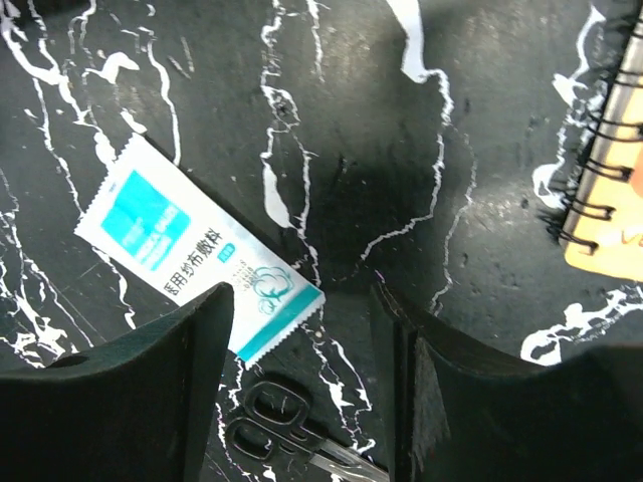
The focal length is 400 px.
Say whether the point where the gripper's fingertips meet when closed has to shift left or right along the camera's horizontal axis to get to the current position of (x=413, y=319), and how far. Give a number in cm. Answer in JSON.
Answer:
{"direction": "right", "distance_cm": 3.2}

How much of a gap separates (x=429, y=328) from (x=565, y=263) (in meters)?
0.082

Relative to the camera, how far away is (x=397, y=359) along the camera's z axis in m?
0.100

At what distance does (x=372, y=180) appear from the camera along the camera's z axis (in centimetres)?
14.6

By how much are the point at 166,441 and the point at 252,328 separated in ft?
0.338

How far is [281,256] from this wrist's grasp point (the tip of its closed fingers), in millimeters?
22

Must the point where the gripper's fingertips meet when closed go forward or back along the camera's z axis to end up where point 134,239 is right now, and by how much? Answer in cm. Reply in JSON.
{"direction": "forward", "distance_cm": 2.4}

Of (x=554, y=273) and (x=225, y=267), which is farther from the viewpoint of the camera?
(x=225, y=267)

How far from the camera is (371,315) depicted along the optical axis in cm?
14.1

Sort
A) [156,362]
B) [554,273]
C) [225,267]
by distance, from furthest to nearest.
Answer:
[225,267], [554,273], [156,362]

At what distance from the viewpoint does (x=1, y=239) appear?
19.4 cm

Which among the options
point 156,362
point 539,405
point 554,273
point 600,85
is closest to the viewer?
point 539,405

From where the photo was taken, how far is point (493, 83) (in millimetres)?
126

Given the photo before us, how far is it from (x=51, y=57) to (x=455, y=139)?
15.5 cm

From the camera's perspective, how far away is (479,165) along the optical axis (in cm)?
13.6

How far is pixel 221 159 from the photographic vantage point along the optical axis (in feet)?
0.506

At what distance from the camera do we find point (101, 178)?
0.168 m

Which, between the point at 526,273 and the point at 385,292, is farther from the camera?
the point at 526,273

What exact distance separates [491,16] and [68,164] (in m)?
0.172

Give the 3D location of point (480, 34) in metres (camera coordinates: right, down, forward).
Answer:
(0.049, -0.065, 0.121)

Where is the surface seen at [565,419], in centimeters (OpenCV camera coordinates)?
(2.5, 1.8, 4.0)

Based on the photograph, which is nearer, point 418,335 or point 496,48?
point 418,335

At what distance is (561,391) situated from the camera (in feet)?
0.133

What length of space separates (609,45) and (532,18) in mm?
24

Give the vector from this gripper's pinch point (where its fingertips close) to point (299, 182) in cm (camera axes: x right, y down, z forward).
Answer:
(0.0, -4.1, 0.2)

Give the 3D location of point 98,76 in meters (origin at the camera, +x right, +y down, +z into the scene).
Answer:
(-0.086, -0.065, 0.150)

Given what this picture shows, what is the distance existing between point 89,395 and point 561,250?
150 mm
